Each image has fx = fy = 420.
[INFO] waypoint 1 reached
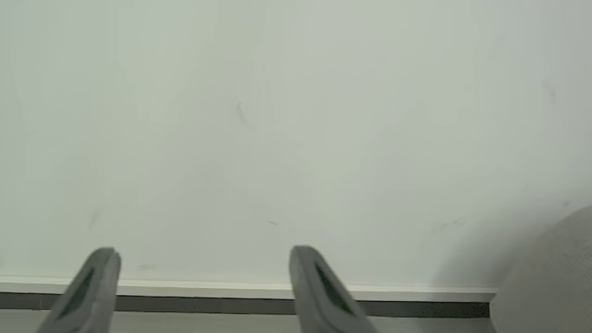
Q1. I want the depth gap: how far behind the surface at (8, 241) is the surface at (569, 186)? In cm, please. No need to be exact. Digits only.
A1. 21

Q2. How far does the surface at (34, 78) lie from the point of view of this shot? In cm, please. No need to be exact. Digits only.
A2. 50

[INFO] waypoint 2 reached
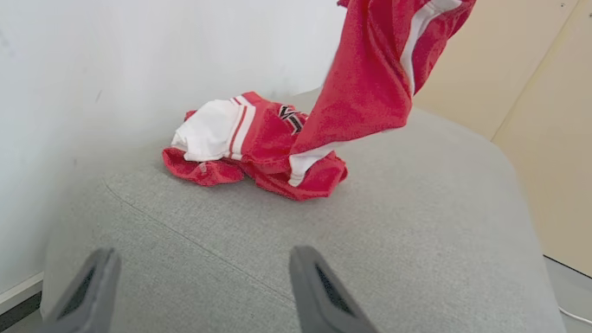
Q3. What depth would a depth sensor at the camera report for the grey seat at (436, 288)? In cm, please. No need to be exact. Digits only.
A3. 42

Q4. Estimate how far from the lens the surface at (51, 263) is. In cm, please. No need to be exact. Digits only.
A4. 43

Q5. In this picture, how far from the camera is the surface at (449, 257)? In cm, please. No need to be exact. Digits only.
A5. 47

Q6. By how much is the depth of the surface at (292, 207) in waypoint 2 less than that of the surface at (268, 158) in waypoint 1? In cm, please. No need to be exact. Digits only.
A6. 17

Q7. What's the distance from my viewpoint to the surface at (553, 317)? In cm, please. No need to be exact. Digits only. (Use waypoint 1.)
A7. 61

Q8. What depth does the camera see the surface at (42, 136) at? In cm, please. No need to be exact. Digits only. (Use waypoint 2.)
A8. 48

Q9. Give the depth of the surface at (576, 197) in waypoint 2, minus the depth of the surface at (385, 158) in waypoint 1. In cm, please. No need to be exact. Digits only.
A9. 89

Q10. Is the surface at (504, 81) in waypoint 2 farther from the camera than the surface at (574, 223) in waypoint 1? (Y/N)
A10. Y

